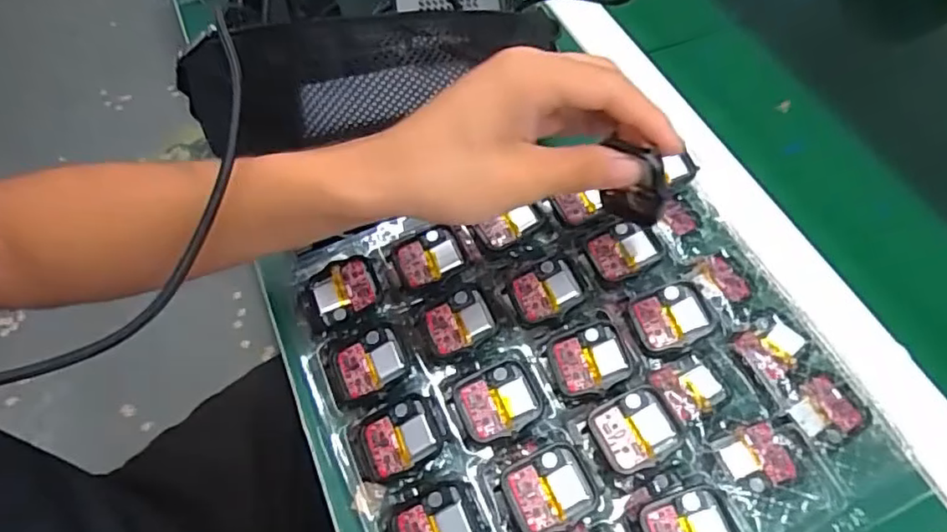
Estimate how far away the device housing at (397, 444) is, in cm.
32.1
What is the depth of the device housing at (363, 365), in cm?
33.9
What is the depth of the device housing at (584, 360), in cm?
33.7
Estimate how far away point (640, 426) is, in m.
0.310
